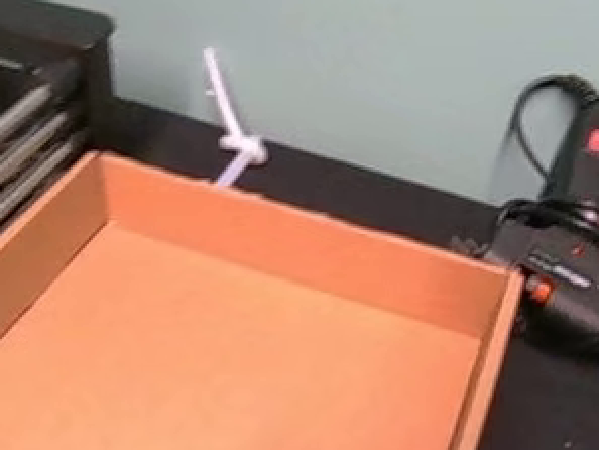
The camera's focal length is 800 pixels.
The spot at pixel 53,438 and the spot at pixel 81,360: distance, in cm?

4.0 cm.

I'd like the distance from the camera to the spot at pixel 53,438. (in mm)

291 mm.

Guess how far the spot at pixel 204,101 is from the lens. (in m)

0.473 m.

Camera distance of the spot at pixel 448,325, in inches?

13.6 in.

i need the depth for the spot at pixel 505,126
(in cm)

40.7 cm.

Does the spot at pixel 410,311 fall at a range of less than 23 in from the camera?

Yes.

